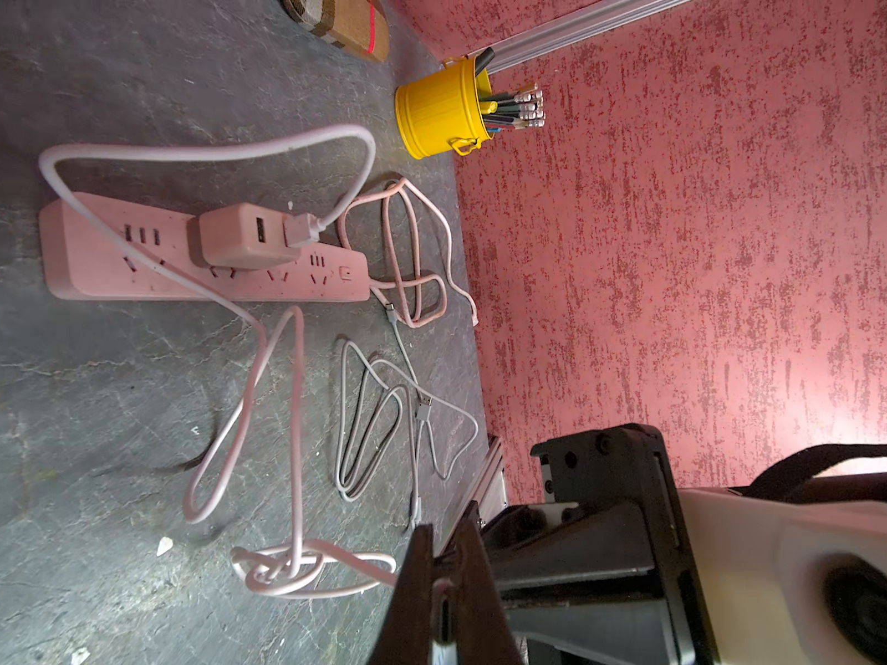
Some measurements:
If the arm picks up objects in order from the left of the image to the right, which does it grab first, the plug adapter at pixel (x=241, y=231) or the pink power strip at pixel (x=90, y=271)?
The pink power strip

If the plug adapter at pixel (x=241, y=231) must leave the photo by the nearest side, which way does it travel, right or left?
Left

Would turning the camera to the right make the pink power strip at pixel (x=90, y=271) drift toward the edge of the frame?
Yes

